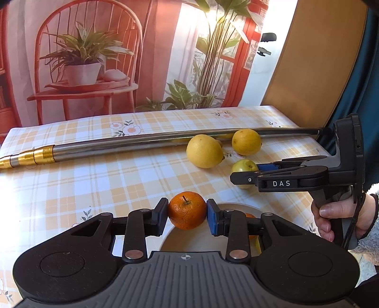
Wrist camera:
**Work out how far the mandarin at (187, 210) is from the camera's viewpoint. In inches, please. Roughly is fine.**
around 5 in

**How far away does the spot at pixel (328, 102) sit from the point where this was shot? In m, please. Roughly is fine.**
around 0.53 m

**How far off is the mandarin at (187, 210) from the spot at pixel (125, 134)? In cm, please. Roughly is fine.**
around 26 cm

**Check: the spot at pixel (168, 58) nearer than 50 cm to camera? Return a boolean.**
false

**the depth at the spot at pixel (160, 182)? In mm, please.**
around 269 mm

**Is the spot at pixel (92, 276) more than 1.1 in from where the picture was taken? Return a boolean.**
true

